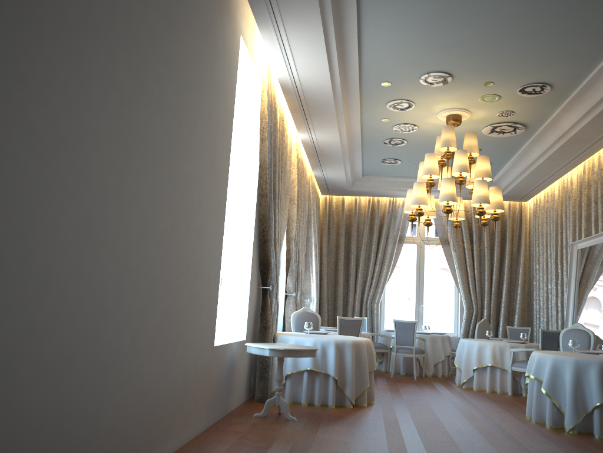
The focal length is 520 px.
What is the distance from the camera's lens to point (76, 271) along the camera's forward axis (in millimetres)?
2647

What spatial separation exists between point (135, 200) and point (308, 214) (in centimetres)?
824

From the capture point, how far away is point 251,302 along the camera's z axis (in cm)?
666

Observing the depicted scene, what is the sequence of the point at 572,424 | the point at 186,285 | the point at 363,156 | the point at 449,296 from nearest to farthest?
1. the point at 186,285
2. the point at 572,424
3. the point at 363,156
4. the point at 449,296

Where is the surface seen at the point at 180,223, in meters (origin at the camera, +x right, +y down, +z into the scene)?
(-0.94, -0.02, 4.07)

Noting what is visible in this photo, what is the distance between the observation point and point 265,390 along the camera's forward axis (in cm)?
656

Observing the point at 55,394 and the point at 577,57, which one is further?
the point at 577,57

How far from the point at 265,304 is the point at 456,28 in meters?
4.09

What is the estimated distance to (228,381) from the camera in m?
5.71

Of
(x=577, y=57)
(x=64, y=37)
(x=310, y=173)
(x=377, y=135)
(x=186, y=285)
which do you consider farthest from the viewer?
(x=310, y=173)

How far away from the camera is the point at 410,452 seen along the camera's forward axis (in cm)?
456

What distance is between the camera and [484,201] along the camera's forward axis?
7.23 metres

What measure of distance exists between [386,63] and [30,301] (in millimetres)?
5464

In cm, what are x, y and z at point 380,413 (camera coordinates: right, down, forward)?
(95, 225, 628)

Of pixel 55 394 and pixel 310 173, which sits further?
pixel 310 173

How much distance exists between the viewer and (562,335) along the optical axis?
772 cm

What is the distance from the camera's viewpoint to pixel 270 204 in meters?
6.86

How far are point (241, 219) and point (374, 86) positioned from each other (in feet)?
8.75

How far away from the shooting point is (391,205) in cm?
1295

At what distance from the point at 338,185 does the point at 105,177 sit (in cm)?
940

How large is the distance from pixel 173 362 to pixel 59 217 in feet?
6.25

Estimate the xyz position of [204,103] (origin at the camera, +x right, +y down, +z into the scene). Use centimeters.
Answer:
(-84, -107, 453)

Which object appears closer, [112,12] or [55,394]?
[55,394]
